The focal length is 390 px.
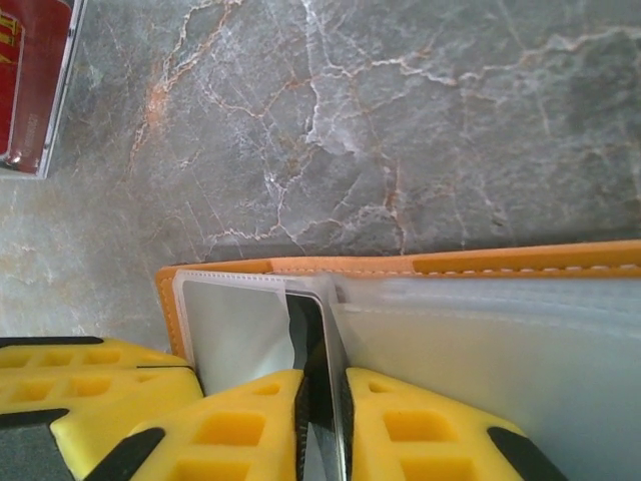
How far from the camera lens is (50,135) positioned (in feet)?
0.56

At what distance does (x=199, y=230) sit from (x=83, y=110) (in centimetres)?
7.8

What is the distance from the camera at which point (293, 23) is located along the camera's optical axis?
0.08 meters

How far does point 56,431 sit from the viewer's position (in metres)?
0.09

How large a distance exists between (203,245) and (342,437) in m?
0.07

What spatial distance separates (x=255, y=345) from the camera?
0.357ft

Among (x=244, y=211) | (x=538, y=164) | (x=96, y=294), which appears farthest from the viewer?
(x=96, y=294)

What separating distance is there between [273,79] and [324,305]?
5.3 centimetres

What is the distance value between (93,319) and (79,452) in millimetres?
122

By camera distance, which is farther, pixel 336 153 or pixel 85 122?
pixel 85 122

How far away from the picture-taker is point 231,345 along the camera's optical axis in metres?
0.12

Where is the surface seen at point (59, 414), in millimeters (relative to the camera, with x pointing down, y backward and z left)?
(42, -92, 63)

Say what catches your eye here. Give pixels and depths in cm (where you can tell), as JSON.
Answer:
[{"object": "dark card", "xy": [303, 326], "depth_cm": 9.2}, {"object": "clear case", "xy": [30, 80]}]

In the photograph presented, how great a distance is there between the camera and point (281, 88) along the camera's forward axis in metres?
0.09

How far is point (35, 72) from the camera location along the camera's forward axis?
0.15m

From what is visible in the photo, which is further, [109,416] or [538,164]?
[109,416]

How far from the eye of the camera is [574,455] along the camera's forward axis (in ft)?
0.21

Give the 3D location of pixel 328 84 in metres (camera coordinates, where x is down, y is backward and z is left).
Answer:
(-0.032, -0.081, -0.001)
